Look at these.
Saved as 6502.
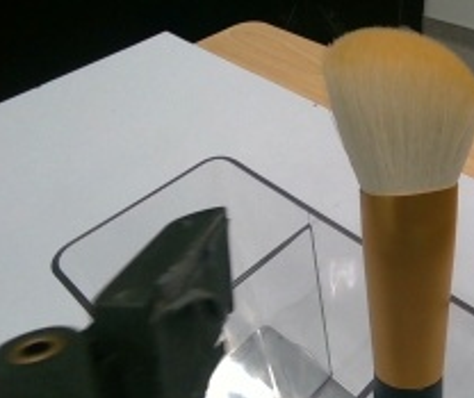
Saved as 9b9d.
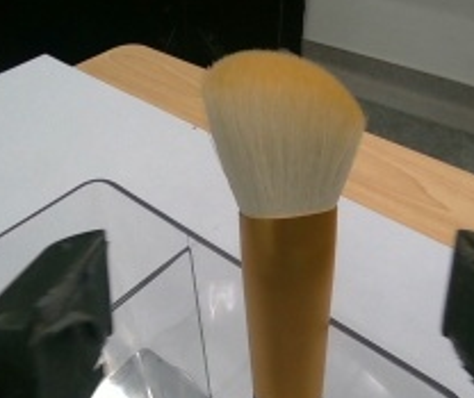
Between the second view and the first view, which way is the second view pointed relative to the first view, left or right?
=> Right.
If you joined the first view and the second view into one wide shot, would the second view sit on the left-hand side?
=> No.
